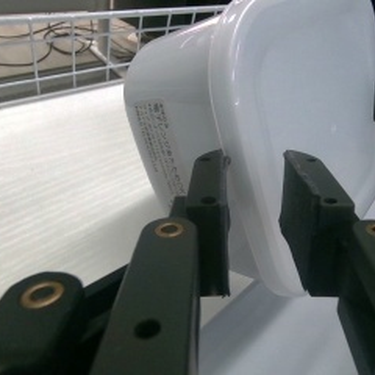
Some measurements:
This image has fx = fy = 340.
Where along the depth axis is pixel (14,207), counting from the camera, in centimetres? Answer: About 41.0 centimetres.
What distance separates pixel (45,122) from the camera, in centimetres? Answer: About 52.0 centimetres.
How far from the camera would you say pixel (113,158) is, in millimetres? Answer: About 490 millimetres.
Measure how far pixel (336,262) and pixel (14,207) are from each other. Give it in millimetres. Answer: About 404 millimetres.
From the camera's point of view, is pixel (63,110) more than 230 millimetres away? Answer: Yes.
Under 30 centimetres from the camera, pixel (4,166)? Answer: No.
